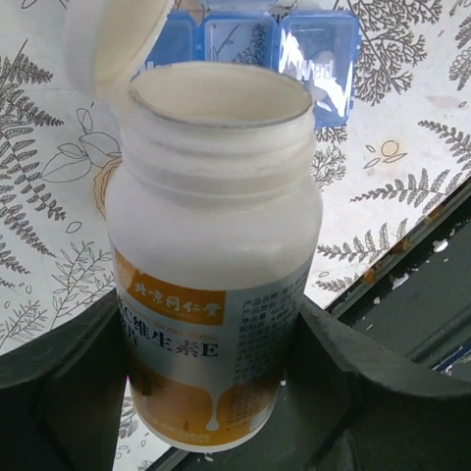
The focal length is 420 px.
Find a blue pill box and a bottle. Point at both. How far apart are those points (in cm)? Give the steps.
Blue pill box: at (235, 33), depth ~ 15.4 cm
Bottle: at (215, 211), depth ~ 7.7 cm
Difference in the image plane ~ 7.1 cm
Depth difference = 15.4 - 7.7 = 7.7 cm
Straight-line distance = sqrt(difference in the image plane**2 + depth difference**2) = sqrt(7.1**2 + 7.7**2) = 10.5 cm
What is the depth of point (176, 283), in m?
0.083
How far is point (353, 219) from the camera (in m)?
0.202
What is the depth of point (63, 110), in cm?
18.2
